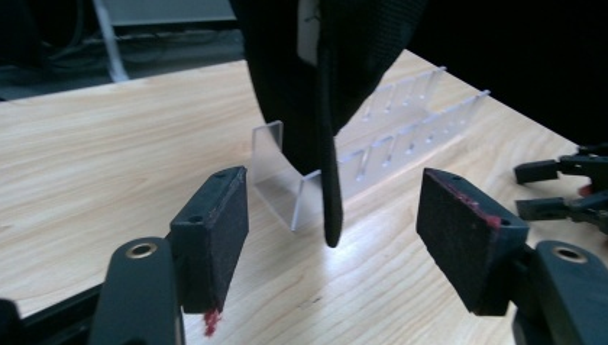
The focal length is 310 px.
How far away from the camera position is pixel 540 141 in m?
0.447

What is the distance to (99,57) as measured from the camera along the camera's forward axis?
5.090ft

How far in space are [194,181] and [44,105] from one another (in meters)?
0.200

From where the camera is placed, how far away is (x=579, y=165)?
0.327 metres

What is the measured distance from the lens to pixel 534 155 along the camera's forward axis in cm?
41.6

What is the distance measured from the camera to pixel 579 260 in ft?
0.196

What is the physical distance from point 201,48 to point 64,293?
183.4 centimetres

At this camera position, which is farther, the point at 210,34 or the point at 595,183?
the point at 210,34

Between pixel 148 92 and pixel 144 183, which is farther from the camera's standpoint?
pixel 148 92

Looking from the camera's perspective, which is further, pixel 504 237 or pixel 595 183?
pixel 595 183

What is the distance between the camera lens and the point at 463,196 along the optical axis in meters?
0.079

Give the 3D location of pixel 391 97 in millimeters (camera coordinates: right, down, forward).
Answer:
(107, -91, 382)

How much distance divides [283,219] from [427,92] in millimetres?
296

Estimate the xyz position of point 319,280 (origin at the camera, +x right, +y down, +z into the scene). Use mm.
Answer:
(12, 85, 244)

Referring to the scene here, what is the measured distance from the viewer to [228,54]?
179.9 centimetres

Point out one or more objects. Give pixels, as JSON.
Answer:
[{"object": "cap", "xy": [323, 70]}]

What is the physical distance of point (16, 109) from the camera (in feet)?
1.064

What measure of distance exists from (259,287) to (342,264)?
7.0 cm
